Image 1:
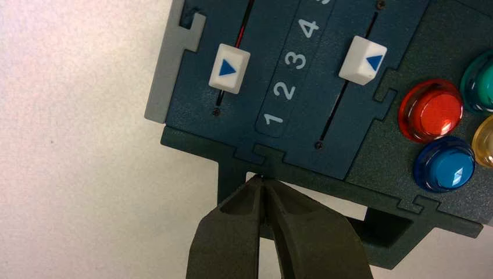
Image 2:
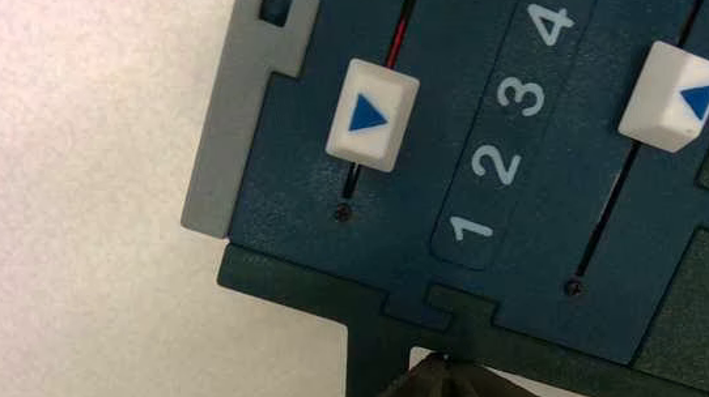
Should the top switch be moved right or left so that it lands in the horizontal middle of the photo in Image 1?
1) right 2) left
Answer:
2) left
